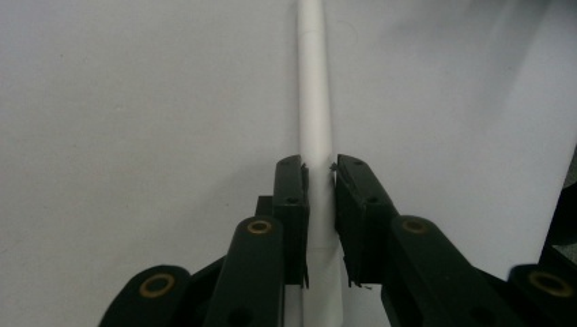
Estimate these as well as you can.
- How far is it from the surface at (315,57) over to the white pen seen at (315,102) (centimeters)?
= 2.0
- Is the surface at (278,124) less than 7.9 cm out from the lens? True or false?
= False
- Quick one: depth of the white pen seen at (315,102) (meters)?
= 0.099
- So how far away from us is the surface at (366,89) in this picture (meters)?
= 0.133
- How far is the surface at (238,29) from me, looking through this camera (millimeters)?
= 137
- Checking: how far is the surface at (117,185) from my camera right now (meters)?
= 0.107
